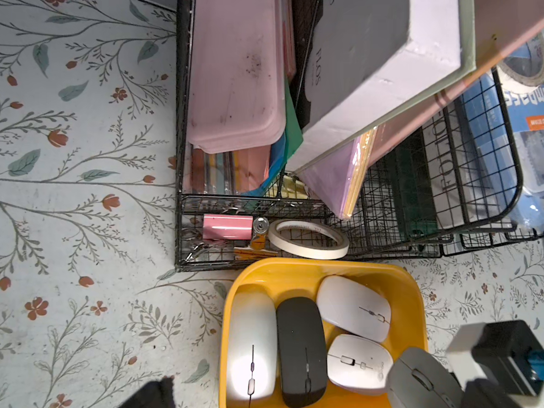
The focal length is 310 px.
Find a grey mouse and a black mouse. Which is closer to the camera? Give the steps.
Grey mouse: pixel (425, 393), depth ≈ 25.2 cm
Black mouse: pixel (300, 326), depth ≈ 34.6 cm
Comparison: 25.2 < 34.6
Closer to the camera: grey mouse
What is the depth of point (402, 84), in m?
0.179
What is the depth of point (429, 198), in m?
0.305
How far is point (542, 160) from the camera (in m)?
0.245
